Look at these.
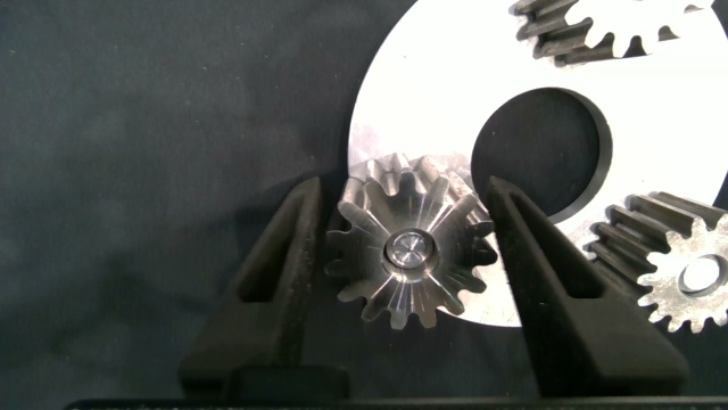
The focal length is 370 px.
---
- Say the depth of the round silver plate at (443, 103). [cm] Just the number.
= 12.4
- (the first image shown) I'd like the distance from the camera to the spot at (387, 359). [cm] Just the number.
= 16.1
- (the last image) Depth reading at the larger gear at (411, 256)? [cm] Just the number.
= 10.6
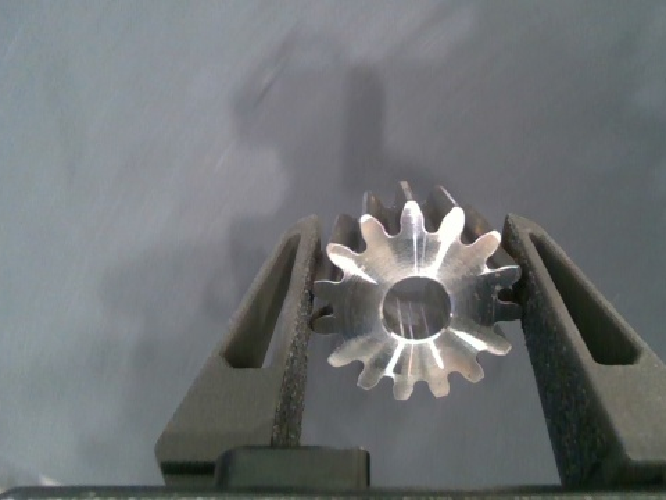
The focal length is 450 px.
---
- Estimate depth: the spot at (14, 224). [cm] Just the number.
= 20.8
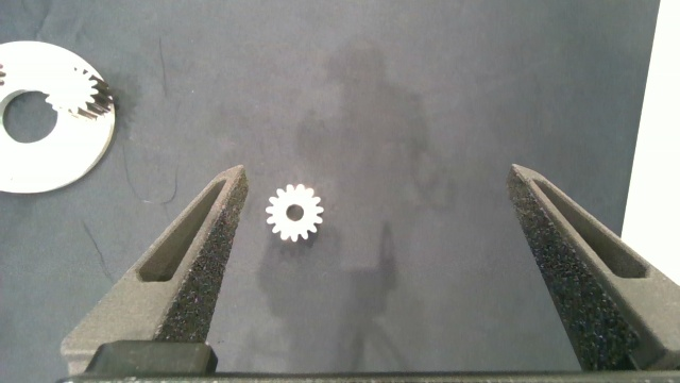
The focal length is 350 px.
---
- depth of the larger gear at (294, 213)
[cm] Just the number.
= 31.3
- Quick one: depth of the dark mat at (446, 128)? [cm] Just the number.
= 36.1
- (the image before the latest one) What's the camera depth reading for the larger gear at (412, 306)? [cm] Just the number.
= 10.2
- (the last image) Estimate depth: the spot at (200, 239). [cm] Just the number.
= 8.9
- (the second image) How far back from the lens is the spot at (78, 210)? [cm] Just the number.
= 20.6
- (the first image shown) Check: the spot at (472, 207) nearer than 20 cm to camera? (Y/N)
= Y
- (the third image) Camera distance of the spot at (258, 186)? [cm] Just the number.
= 33.4
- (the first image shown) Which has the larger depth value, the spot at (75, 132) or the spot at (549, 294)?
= spot at (75, 132)
